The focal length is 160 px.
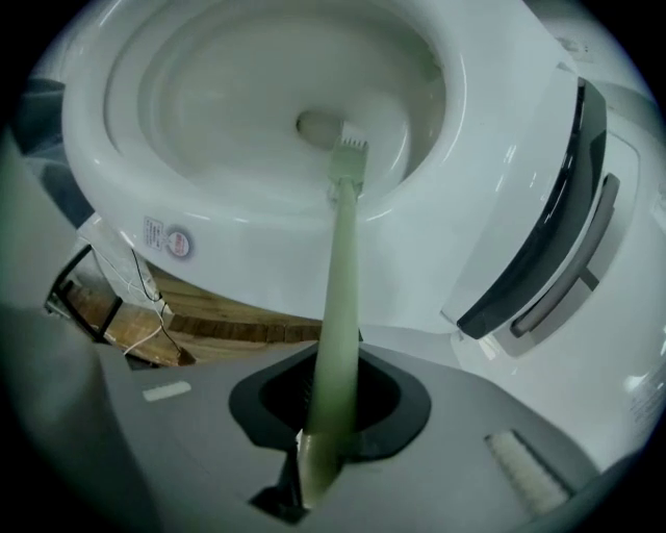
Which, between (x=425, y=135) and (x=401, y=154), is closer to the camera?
(x=425, y=135)

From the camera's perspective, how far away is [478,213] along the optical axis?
0.311 feet

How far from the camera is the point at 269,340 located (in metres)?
0.654

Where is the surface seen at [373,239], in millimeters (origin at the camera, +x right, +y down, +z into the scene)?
(29, -19, 119)

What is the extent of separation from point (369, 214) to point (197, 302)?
78.2 cm

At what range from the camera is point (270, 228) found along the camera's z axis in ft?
0.343

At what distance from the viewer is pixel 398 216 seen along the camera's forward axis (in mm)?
113

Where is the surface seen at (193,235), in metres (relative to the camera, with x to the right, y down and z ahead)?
(-0.104, -0.021, 0.090)

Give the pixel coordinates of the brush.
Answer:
(340, 260)

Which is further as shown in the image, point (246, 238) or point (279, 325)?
point (279, 325)

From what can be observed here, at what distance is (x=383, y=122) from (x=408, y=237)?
228 millimetres

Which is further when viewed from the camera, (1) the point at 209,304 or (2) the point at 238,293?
(1) the point at 209,304

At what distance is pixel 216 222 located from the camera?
0.303 feet

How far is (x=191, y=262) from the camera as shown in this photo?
0.320 ft

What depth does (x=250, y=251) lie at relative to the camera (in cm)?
10.6

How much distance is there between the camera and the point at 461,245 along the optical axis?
109 millimetres

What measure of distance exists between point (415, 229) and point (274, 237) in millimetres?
106

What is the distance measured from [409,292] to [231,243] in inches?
5.99
